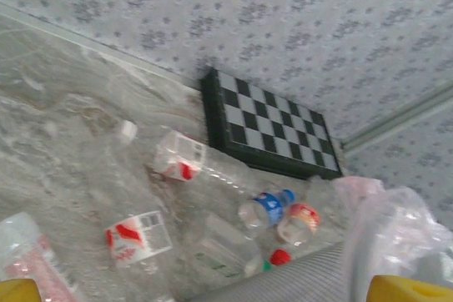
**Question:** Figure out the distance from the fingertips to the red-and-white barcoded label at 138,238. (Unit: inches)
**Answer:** The gap from the gripper tips to the red-and-white barcoded label at 138,238 is around 11 inches.

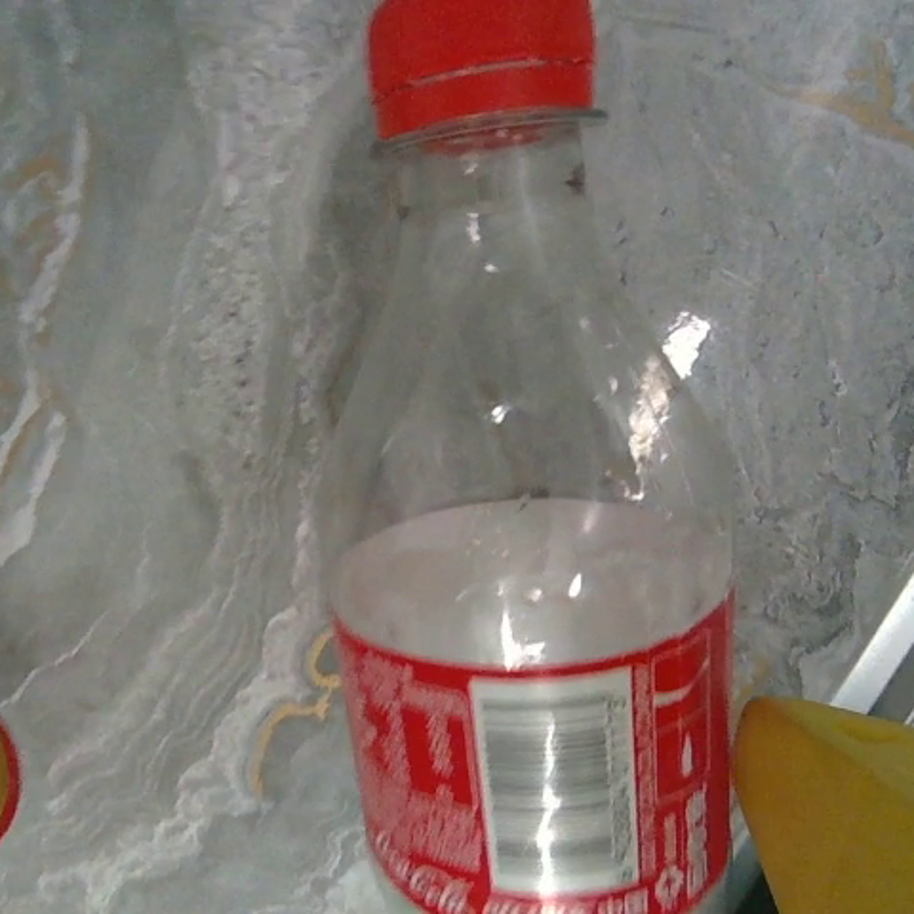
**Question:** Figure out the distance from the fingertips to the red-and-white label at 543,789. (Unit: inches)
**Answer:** The gap from the gripper tips to the red-and-white label at 543,789 is around 1 inch.

